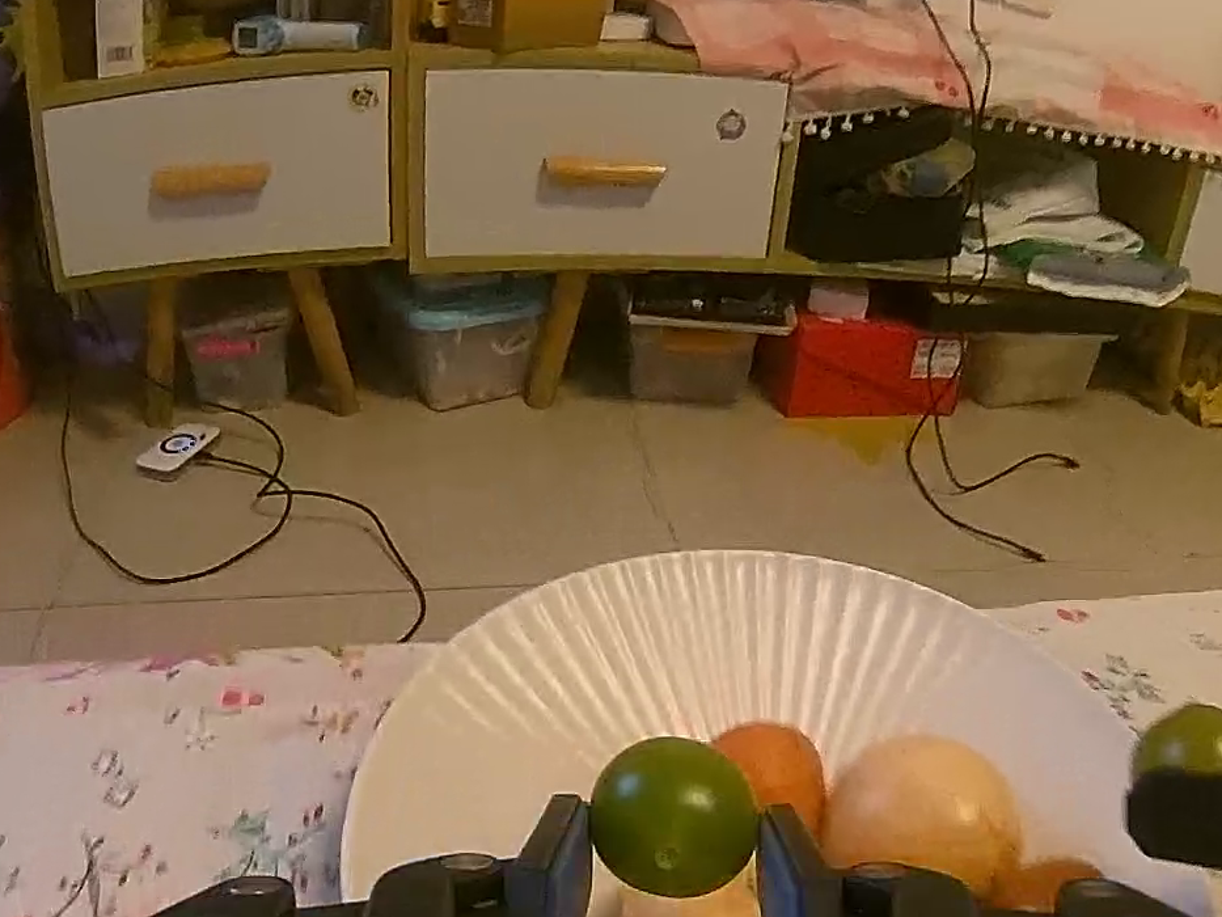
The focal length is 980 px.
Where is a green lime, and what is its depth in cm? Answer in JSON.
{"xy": [675, 816], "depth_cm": 14.9}
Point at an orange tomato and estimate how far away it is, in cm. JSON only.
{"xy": [783, 769], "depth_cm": 23.7}
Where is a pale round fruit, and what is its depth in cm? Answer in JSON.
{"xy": [937, 804], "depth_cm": 22.3}
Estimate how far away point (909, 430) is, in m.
1.13
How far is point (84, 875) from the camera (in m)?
0.22
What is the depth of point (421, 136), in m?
0.84
